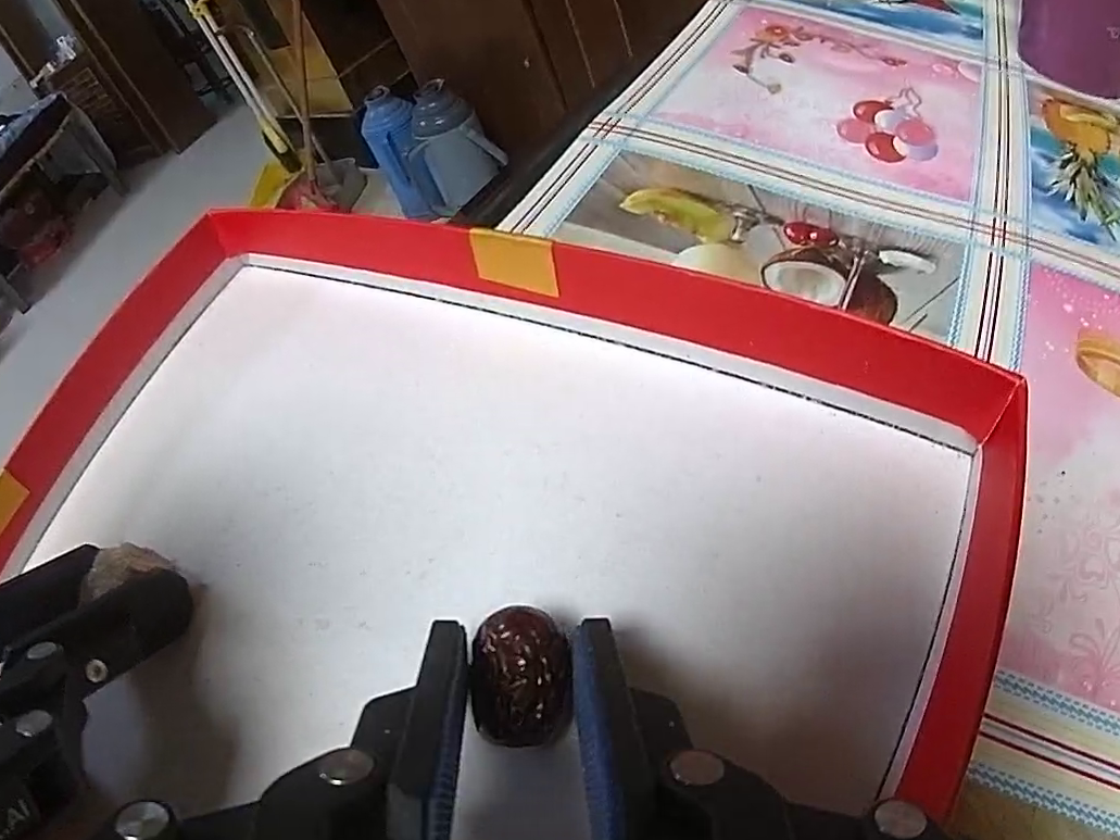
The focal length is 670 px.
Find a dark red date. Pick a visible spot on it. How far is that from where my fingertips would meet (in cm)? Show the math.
Where the fingertips would meet: at (519, 660), depth ≈ 12.9 cm
Dark red date: at (519, 688), depth ≈ 11.3 cm
Ahead = object depth - fingertip depth = 11.3 - 12.9 = -1.6 cm
Right of the fingertips ≈ 0.0 cm
Down from the fingertips ≈ 0.1 cm
Straight-line distance = √(ahead² + right² + down²) = √((-1.6)² + 0.0² + 0.1²) = 1.6 cm
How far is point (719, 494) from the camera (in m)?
0.14
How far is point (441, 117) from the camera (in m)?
1.30
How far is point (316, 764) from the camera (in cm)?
7.6
